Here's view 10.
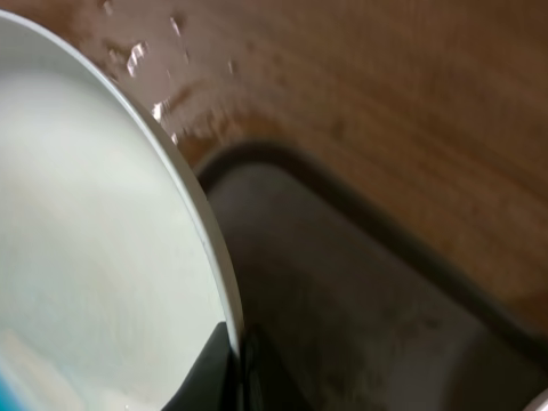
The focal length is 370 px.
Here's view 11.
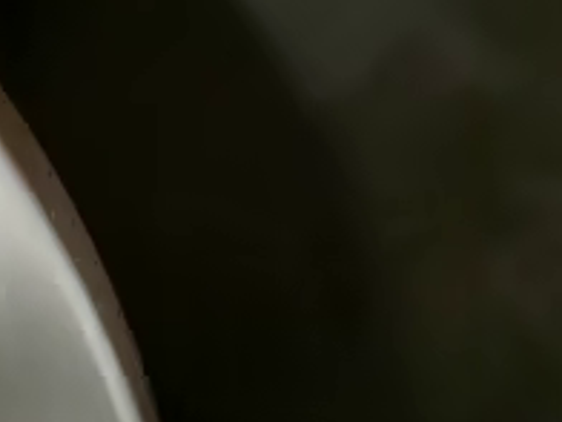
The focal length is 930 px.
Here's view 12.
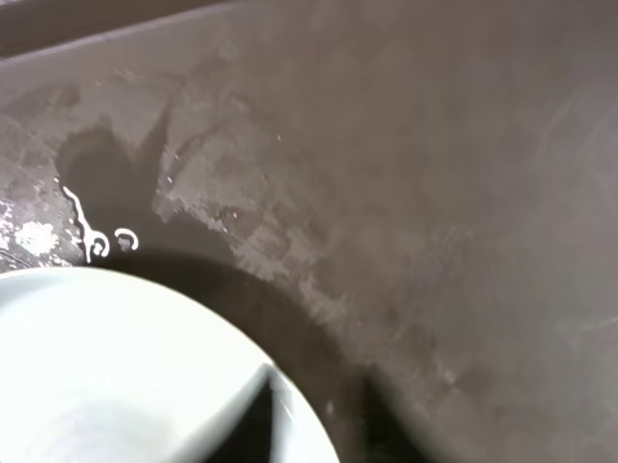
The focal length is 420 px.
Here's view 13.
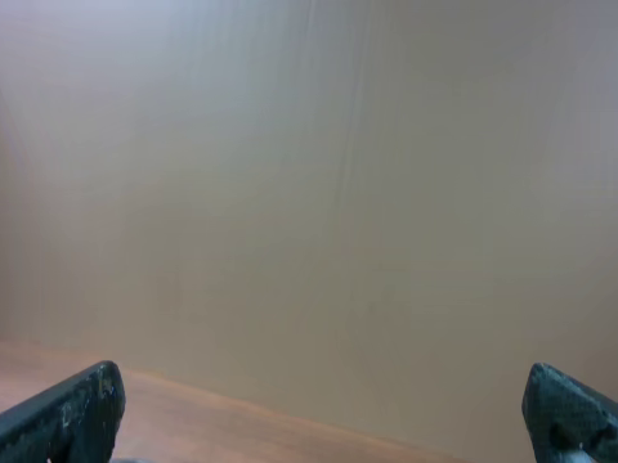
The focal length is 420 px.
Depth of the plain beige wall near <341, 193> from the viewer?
Somewhere near 0.635 metres.

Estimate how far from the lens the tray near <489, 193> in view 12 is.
I'd estimate 0.137 metres.

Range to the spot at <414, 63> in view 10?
The depth is 0.271 metres.

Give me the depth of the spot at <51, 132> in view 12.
Looks like 0.153 metres.

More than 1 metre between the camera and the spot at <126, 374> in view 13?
No.

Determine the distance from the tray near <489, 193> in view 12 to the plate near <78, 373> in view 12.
Around 0.154 metres, point to point.

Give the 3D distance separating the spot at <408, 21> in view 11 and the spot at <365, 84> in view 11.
Roughly 0.007 metres in a straight line.

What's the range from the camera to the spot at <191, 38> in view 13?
0.706 metres.

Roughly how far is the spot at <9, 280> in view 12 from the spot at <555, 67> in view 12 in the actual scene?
About 0.193 metres, straight-line.

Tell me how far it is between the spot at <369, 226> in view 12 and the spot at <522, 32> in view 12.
The distance is about 0.080 metres.

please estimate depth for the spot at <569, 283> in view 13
Looks like 0.538 metres.

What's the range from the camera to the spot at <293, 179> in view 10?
0.252 metres or so.

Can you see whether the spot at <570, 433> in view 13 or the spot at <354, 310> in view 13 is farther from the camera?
That would be the spot at <354, 310> in view 13.

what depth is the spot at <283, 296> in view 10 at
Maybe 0.239 metres.

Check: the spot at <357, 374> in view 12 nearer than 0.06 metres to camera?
No.

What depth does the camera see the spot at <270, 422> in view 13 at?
Around 0.656 metres.

